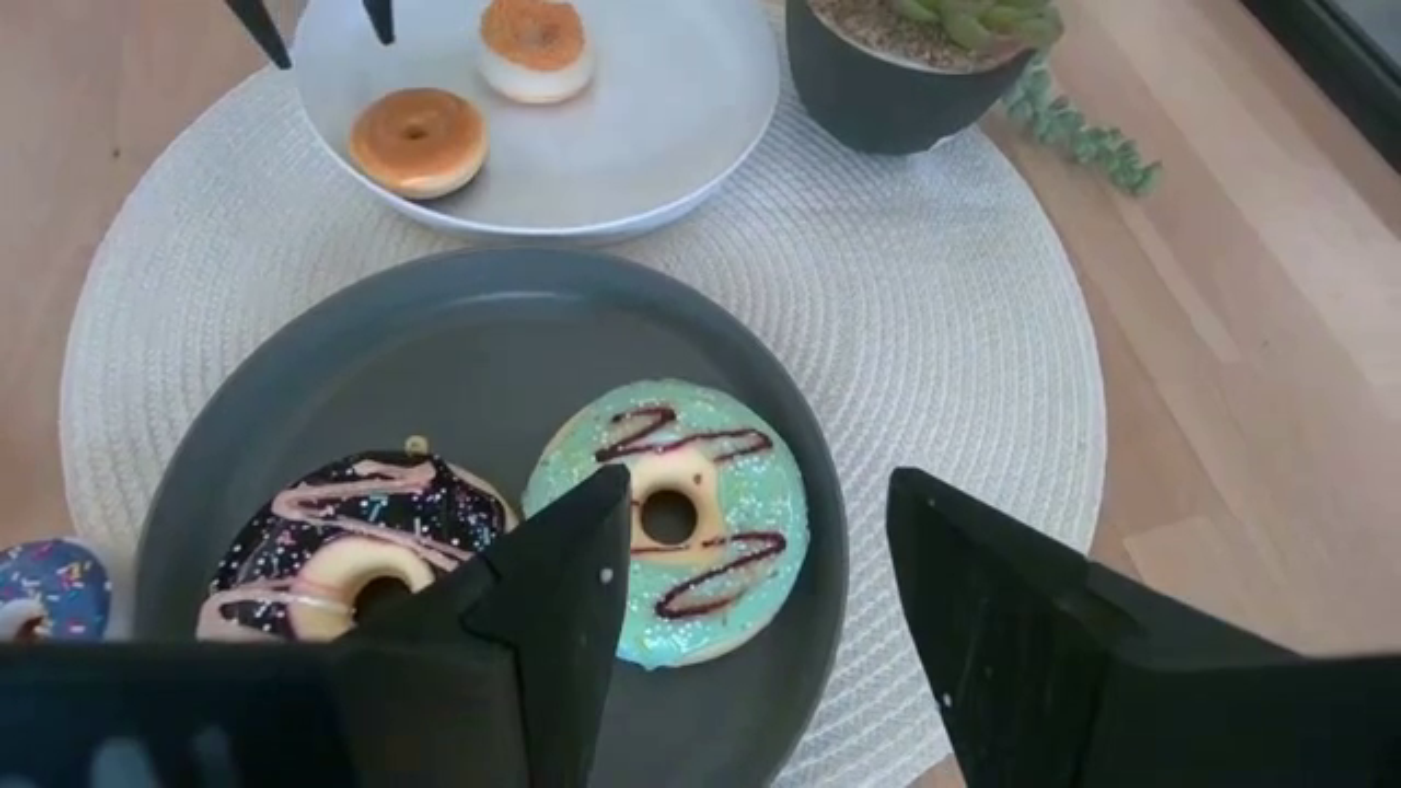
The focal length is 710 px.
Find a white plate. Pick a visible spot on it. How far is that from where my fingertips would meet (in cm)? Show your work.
Where the fingertips would meet: pixel (766, 513), depth ≈ 10.9 cm
White plate: pixel (655, 110), depth ≈ 30.8 cm
Forward = object depth - fingertip depth = 30.8 - 10.9 = 19.9 cm
Right of the fingertips ≈ -2.9 cm
Down from the fingertips ≈ -14.1 cm
Distance = √(forward² + right² + down²) = √(19.9² + (-2.9)² + (-14.1)²) = 24.6 cm
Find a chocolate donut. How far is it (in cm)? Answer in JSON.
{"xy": [360, 546], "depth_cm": 18.3}
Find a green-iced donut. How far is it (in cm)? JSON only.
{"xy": [666, 522], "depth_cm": 21.1}
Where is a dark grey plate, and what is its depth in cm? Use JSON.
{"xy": [287, 416], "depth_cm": 22.2}
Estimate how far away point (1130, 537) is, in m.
0.249
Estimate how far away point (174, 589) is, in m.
0.188
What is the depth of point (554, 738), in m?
0.068
